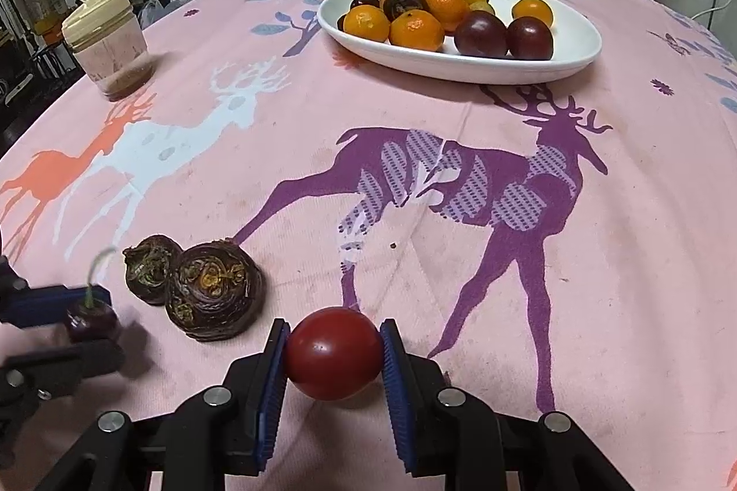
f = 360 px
**Question:** how far apart the dark cherry seen at 528,33 and the white oval plate seen at 576,39
**Answer:** approx. 87 mm

**Question:** Determine the physical width of the red cherry tomato seen at 334,351.
**Answer:** approx. 31 mm

**Question:** how far apart the red cherry tomato seen at 334,351 and the jar seen at 102,31
**Answer:** approx. 369 mm

